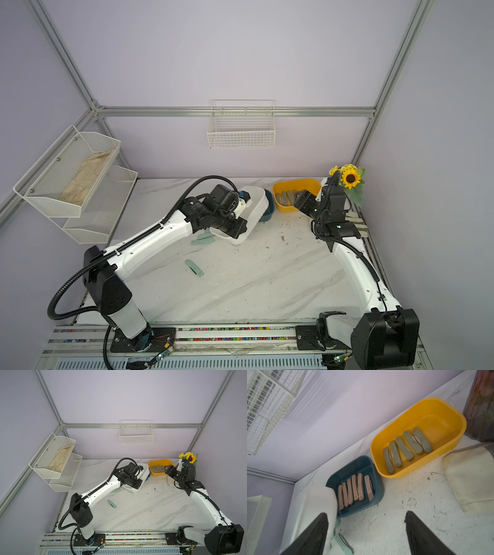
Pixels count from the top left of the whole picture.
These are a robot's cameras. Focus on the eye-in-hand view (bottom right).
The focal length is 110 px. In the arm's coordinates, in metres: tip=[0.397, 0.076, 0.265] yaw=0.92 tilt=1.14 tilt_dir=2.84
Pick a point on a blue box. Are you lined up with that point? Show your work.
Blue box: pixel (359, 458)
Where the gripper would land, going straight down: (428, 526)
Gap right in the image: about -0.171 m
Gap up in the image: about 0.207 m
Image right, in the arm's axes = (cos(yaw), sin(yaw)) = (cos(0.92), sin(0.92)) = (0.606, 0.796)
Image up, in the arm's axes = (-sin(yaw), cos(yaw)) = (-0.796, 0.606)
Move = gap right * image right + gap up * image up = -0.171 * (0.606, 0.796) + 0.207 * (-0.796, 0.606) = (-0.268, -0.011) m
Target = tip + move = (0.397, 0.076) + (-0.268, -0.011) = (0.129, 0.065) m
Length of the move = sqrt((-0.268)^2 + (-0.011)^2) = 0.268 m
Lined up (within 0.02 m)? 0.268 >= 0.02, so no
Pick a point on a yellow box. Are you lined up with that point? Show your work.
Yellow box: pixel (421, 403)
Where the gripper would land, going straight down: (428, 526)
Gap right in the image: about 0.078 m (measured parallel to the ground, though from here the point appears left of the landing spot)
Gap up in the image: about 0.298 m
Image right, in the arm's axes = (cos(yaw), sin(yaw)) = (cos(0.92), sin(0.92)) = (0.606, 0.796)
Image up, in the arm's axes = (-sin(yaw), cos(yaw)) = (-0.796, 0.606)
Move = gap right * image right + gap up * image up = 0.078 * (0.606, 0.796) + 0.298 * (-0.796, 0.606) = (-0.190, 0.243) m
Target = tip + move = (0.397, 0.076) + (-0.190, 0.243) = (0.207, 0.319) m
Length of the move = sqrt((-0.190)^2 + 0.243^2) = 0.308 m
Lined up (within 0.02 m)? 0.308 >= 0.02, so no
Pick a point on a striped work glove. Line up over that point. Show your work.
Striped work glove: pixel (480, 475)
Where the gripper would land, going straight down: (428, 526)
Gap right in the image: about 0.128 m
Gap up in the image: about 0.084 m
Image right, in the arm's axes = (cos(yaw), sin(yaw)) = (cos(0.92), sin(0.92)) = (0.606, 0.796)
Image up, in the arm's axes = (-sin(yaw), cos(yaw)) = (-0.796, 0.606)
Move = gap right * image right + gap up * image up = 0.128 * (0.606, 0.796) + 0.084 * (-0.796, 0.606) = (0.011, 0.153) m
Target = tip + move = (0.397, 0.076) + (0.011, 0.153) = (0.408, 0.229) m
Length of the move = sqrt(0.011^2 + 0.153^2) = 0.153 m
Lined up to begin with (within 0.02 m)? 0.153 >= 0.02, so no
